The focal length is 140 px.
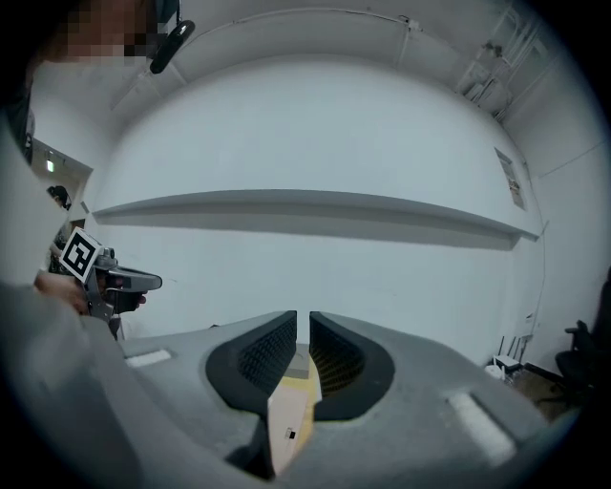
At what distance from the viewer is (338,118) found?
1.939 ft

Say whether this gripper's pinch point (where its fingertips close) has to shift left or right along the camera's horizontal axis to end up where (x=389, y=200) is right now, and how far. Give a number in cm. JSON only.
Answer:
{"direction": "right", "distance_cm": 37.0}

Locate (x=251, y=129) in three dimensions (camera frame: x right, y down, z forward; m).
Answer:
(-0.277, -0.597, 0.623)

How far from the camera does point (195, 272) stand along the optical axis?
0.727 metres

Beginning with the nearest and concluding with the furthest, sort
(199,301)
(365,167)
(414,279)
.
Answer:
1. (365,167)
2. (414,279)
3. (199,301)

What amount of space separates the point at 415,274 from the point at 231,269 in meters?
0.955

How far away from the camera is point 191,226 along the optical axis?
764 millimetres

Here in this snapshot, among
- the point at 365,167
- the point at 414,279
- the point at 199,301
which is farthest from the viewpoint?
the point at 199,301

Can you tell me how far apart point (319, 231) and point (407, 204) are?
1.403 feet

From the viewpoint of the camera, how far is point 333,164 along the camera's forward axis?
55.6 centimetres

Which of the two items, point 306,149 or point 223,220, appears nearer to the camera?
point 306,149

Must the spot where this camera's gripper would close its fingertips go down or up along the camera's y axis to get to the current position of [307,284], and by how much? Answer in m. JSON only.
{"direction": "down", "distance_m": 0.144}

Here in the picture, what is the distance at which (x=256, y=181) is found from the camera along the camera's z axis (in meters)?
0.573

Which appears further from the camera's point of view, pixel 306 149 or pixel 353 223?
pixel 353 223

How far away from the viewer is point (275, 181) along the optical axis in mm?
565

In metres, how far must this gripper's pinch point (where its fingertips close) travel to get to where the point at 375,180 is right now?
0.608

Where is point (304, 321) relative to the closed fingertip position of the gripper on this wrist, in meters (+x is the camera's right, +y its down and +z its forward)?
(0.007, 0.327, 0.536)

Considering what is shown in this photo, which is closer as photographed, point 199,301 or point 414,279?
point 414,279

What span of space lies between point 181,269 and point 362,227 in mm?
1080

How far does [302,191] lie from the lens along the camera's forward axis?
0.569m

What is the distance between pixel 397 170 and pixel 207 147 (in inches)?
38.78

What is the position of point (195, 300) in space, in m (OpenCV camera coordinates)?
(-0.648, 0.346, 0.706)

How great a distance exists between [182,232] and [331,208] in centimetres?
92.5

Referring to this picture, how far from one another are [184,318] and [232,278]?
48.4cm

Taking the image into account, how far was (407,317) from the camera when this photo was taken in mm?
595

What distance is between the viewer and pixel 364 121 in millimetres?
579

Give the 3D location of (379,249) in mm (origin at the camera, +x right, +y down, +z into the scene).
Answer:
(366, 36, 653)
